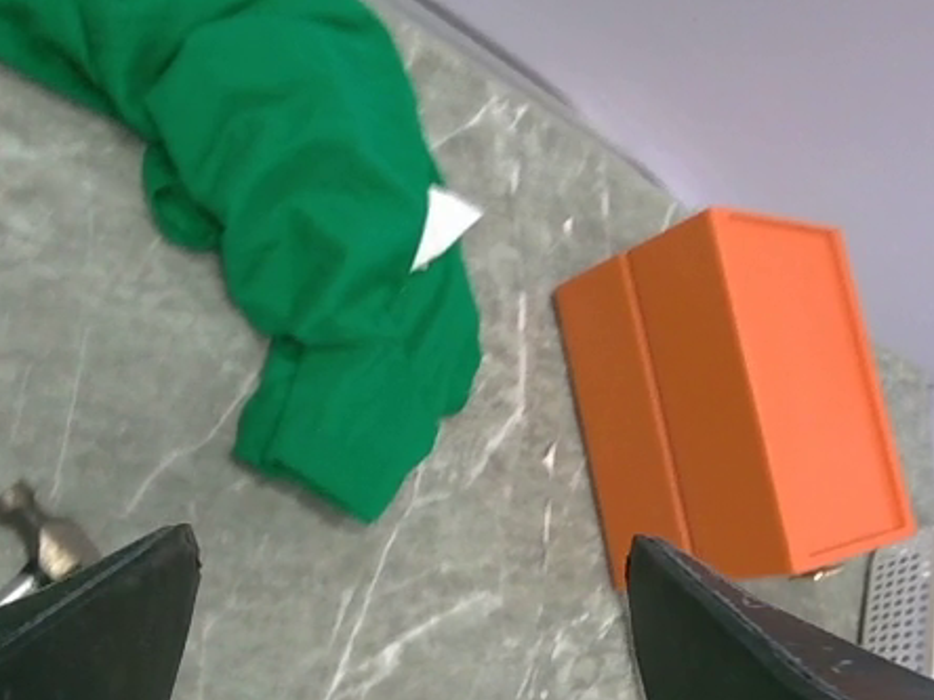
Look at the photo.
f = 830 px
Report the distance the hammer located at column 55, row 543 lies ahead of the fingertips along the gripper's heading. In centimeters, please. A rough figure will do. Counting only the direction the gripper points, the hammer located at column 55, row 543 is ahead of the jaw tips by 12 cm.
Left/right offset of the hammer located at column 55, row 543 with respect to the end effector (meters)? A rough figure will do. Measured sideways from the fingers, the position of the hammer located at column 55, row 543 is 0.17 m to the left.
